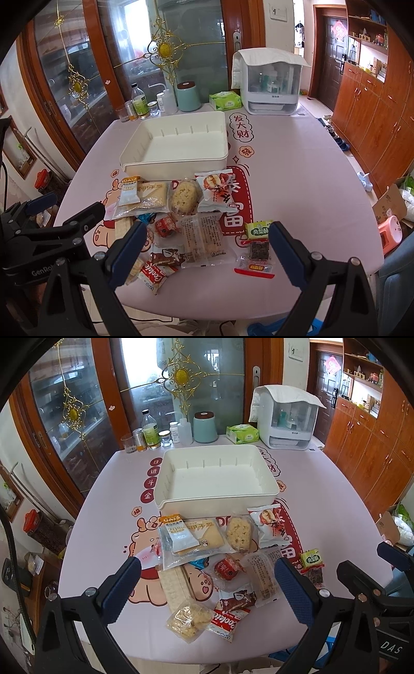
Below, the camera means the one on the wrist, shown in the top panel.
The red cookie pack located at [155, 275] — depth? From the viewpoint of this photo, the red cookie pack located at [155, 275] is 271mm away.
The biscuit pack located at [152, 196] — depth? From the viewpoint of this photo, the biscuit pack located at [152, 196] is 366mm away.
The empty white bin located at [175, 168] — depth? From the viewpoint of this photo, the empty white bin located at [175, 168] is 403mm away.
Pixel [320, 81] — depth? From the viewpoint of this photo, pixel [320, 81] is 2119mm away.
